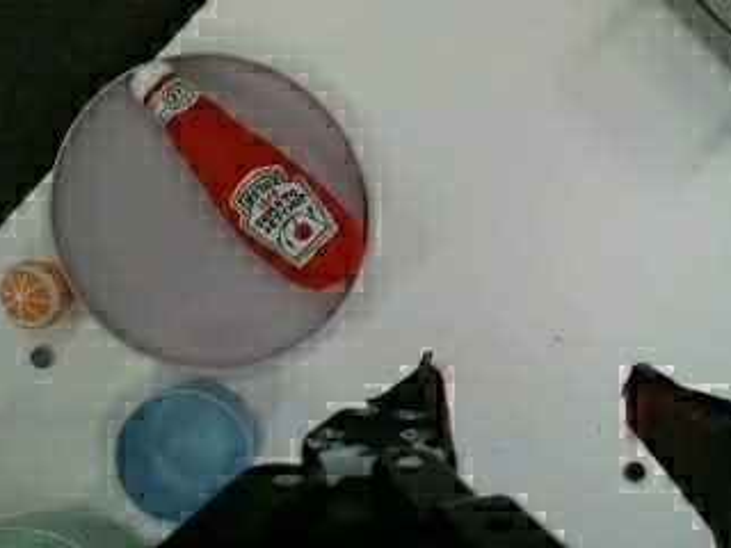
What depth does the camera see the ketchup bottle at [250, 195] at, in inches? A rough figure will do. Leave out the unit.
21
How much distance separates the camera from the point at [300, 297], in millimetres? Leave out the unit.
564
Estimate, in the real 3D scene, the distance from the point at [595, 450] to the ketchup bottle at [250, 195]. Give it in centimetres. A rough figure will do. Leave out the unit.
34
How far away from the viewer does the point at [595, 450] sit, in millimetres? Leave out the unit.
573
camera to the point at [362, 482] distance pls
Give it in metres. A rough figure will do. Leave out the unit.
0.11
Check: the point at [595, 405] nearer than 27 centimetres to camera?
No
